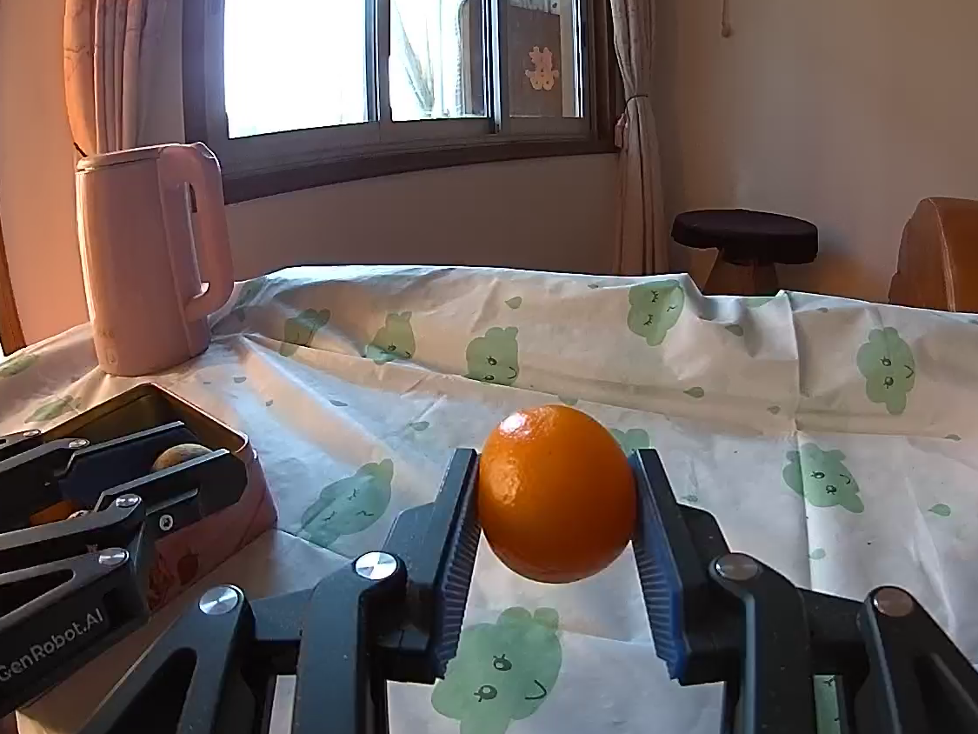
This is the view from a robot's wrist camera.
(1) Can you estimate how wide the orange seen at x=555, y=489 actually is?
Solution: 3 cm
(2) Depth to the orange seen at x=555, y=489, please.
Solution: 10 cm
